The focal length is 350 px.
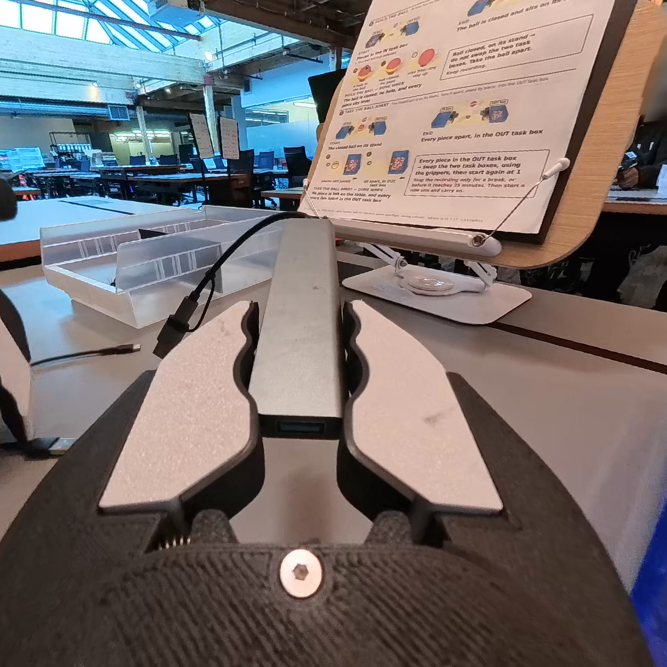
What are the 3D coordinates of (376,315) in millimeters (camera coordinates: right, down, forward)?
(14, -6, 119)

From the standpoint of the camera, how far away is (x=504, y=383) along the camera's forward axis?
31.4 centimetres

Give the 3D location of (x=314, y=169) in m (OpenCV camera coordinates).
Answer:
(-0.030, -0.230, 0.486)

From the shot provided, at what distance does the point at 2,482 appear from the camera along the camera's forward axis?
199 millimetres

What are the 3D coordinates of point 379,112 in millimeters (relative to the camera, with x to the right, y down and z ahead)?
(54, -274, 436)

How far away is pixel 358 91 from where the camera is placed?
0.46m

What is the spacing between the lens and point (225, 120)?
289.0 centimetres

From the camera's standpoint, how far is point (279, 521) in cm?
18.9

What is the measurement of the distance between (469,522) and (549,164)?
367 mm

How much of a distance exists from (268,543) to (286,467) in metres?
0.05

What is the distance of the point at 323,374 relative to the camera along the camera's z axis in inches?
3.96

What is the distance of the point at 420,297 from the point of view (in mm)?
484

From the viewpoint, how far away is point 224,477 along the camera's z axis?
0.07 meters

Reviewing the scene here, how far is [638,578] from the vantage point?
11.2cm

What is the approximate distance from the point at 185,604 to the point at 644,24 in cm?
47.5

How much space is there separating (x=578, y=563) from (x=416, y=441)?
3.0 centimetres

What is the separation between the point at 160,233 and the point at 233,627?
0.58m
